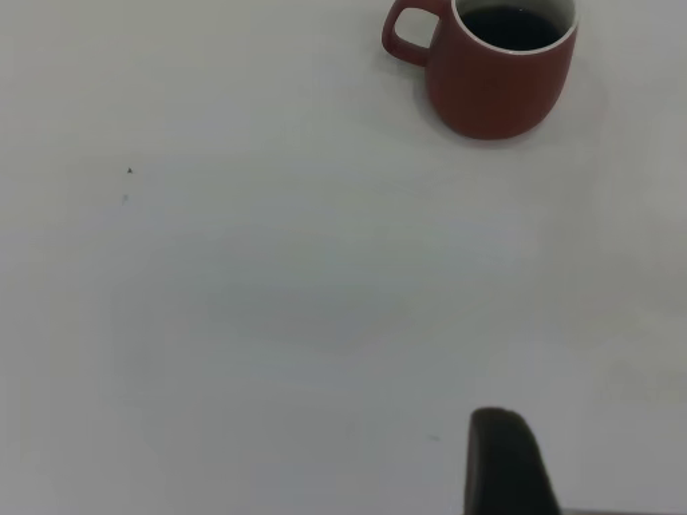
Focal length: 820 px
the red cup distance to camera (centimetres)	50.0
